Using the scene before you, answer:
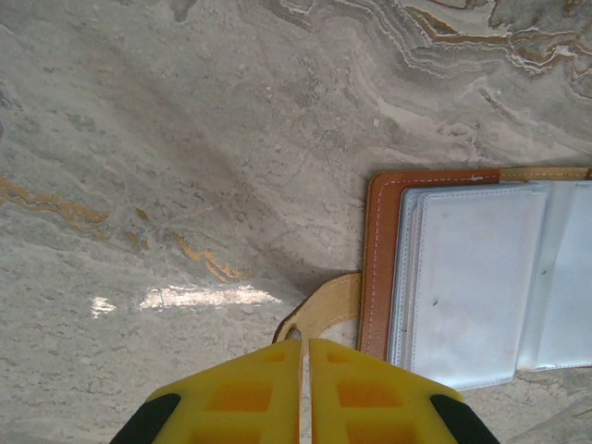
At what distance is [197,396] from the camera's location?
0.063 meters

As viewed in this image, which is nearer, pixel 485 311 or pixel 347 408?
pixel 347 408

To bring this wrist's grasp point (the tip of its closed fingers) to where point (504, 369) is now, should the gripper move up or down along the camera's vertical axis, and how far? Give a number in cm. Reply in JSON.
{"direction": "down", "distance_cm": 3.4}

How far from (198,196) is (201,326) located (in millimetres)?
51

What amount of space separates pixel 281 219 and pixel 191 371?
0.071m

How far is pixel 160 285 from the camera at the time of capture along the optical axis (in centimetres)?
13.1

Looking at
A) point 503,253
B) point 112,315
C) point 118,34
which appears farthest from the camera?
point 503,253

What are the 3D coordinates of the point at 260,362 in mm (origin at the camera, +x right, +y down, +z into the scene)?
(-8, 29, 77)

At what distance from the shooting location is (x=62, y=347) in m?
0.129

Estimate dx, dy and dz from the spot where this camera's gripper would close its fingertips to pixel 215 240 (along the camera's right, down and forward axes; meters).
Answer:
(-0.032, -0.028, 0.039)

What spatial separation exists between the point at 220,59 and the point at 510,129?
117 mm

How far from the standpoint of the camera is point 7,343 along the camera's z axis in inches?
4.88

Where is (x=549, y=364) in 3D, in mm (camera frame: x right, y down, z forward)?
(124, 71, 179)

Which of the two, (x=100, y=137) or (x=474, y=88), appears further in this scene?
(x=474, y=88)

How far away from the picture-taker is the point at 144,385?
0.141 m

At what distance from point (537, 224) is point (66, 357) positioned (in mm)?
191

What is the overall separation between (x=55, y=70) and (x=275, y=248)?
0.291 feet

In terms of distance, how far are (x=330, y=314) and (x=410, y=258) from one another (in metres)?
0.040

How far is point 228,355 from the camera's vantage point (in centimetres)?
14.7

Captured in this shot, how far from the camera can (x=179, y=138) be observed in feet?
0.389

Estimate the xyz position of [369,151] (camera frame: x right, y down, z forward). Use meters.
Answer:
(0.026, -0.027, 0.136)

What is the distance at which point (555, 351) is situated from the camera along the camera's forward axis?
17.7cm

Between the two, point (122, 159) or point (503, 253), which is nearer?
point (122, 159)

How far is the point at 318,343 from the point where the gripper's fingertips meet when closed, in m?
0.011

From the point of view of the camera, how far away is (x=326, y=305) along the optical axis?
0.485 ft

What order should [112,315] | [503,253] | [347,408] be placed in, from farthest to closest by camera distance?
[503,253]
[112,315]
[347,408]

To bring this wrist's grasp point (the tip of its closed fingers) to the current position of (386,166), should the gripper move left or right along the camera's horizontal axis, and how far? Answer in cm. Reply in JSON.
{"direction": "right", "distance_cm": 3.2}
